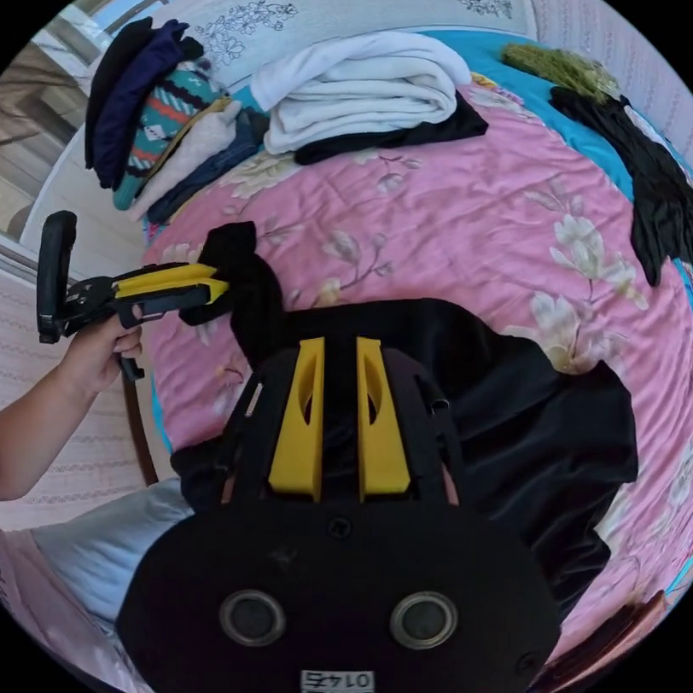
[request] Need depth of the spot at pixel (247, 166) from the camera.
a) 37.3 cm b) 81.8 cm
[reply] a
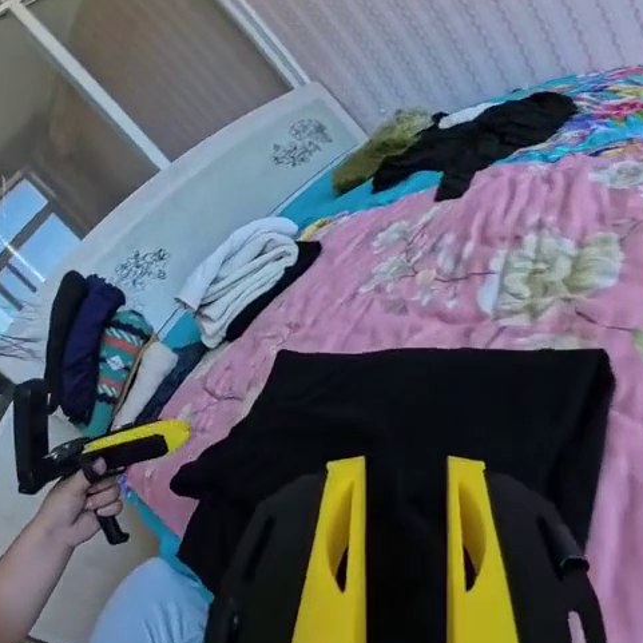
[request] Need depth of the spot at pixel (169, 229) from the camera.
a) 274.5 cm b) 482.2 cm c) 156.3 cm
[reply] c
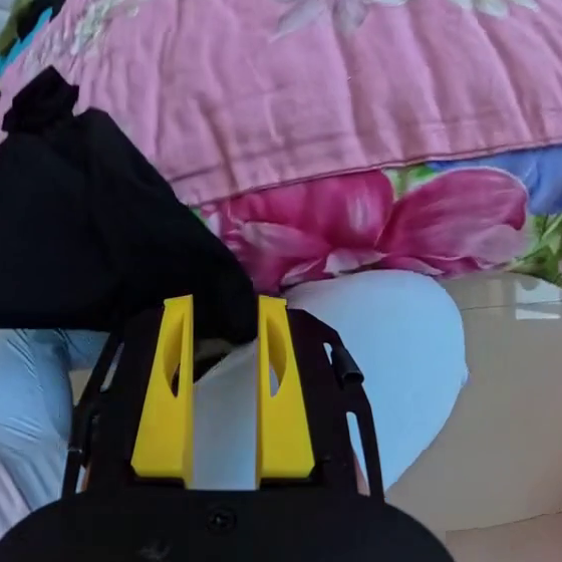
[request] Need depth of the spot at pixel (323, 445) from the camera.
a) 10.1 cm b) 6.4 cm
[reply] b
